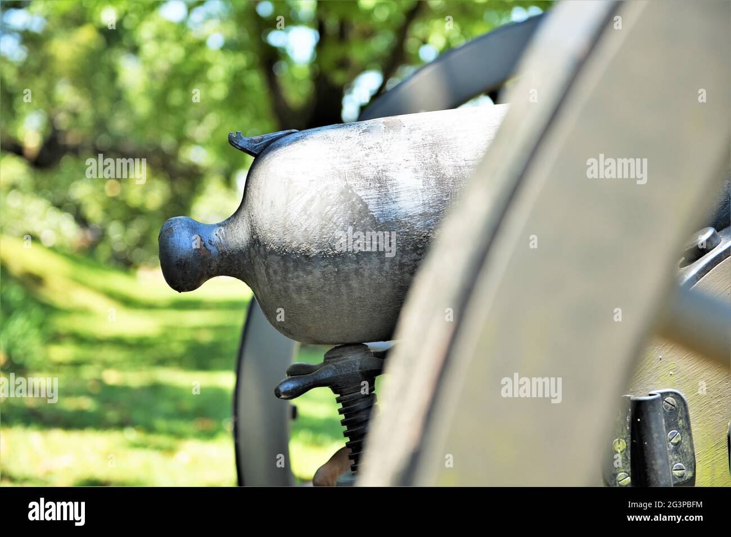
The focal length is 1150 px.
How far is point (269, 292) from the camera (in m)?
1.30
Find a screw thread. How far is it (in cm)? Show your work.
Position in the image: (356, 417)
Edges: (353, 471), (357, 384)
Size in pixels = √((357 - 353)² + (471 - 384)²) = 87 px
Physical size ≈ 10.6 cm
Distance = focal length × physical size / size in pixels = 1150 × 10.6 / 87 = 140.1 cm
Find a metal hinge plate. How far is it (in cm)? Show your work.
Position in the image: (652, 442)
Edges: (640, 486), (667, 389)
Size in pixels = √((667 - 640)² + (486 - 389)²) = 101 px
Physical size ≈ 10.6 cm
Distance = focal length × physical size / size in pixels = 1150 × 10.6 / 101 = 120.7 cm
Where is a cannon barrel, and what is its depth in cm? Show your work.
Position in the image: (334, 218)
Edges: (176, 289), (506, 107)
Size in pixels = √((506 - 176)² + (289 - 107)²) = 377 px
Physical size ≈ 41.6 cm
Distance = focal length × physical size / size in pixels = 1150 × 41.6 / 377 = 126.9 cm
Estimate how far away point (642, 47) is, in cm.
75.8
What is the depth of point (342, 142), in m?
1.28
